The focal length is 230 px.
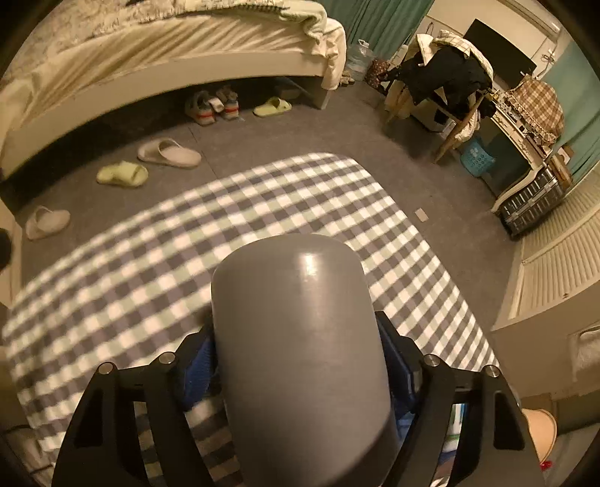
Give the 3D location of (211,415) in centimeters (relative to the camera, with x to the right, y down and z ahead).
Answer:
(-4.7, 8.7, 9.3)

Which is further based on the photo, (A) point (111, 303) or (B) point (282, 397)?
(A) point (111, 303)

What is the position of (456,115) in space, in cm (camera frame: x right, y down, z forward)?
(99.6, -86.5, 102.6)

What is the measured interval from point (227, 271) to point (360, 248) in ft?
0.360

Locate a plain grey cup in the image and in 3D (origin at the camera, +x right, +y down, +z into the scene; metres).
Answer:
(304, 337), at (0.001, 0.027, 0.070)

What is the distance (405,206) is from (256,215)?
1.046 metres

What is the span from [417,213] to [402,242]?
1009 mm

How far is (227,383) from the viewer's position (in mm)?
75

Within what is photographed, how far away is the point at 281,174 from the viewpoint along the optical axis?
0.587 feet

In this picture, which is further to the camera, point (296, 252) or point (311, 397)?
point (296, 252)

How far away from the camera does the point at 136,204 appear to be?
2.126 ft

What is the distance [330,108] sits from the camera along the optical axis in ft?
4.249

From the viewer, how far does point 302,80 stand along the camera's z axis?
118.5cm

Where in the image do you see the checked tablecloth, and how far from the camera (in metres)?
(150, 262), 0.118 metres

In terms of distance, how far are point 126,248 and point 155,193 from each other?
2.387 feet

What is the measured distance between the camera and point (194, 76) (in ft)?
2.132

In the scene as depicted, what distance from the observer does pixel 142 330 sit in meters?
0.100

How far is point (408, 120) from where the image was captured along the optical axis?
1635 mm

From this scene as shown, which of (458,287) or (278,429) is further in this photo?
(458,287)
